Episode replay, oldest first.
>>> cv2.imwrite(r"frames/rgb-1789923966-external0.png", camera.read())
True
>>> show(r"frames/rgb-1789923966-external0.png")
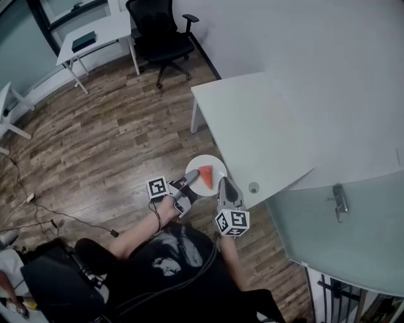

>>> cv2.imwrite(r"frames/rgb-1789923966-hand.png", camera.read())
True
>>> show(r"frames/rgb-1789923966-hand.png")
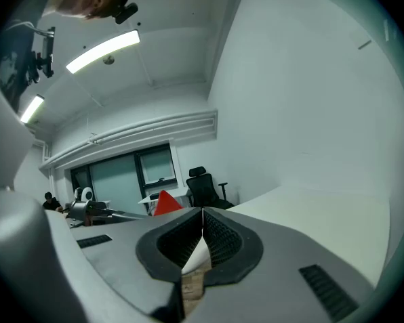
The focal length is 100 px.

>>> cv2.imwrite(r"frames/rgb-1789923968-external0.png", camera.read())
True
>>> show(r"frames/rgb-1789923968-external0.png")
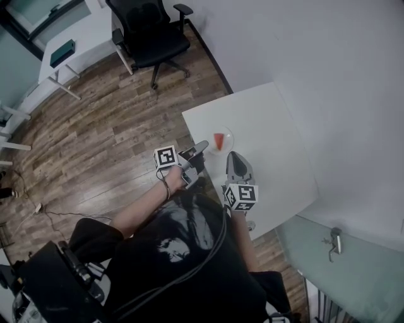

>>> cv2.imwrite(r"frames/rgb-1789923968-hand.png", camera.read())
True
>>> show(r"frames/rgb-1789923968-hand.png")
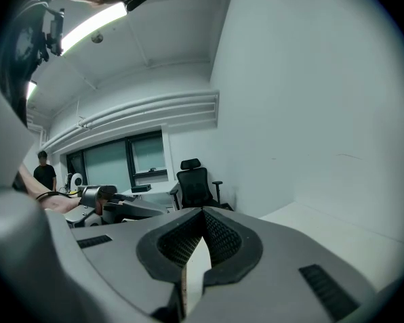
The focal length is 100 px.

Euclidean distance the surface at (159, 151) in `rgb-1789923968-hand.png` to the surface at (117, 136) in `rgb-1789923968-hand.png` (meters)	1.0
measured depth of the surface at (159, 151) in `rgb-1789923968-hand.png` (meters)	2.1
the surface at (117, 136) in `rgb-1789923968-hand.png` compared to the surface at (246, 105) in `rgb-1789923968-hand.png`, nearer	surface at (246, 105) in `rgb-1789923968-hand.png`
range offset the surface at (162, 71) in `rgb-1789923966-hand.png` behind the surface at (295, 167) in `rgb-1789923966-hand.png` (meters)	1.1
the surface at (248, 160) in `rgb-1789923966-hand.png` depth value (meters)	1.2
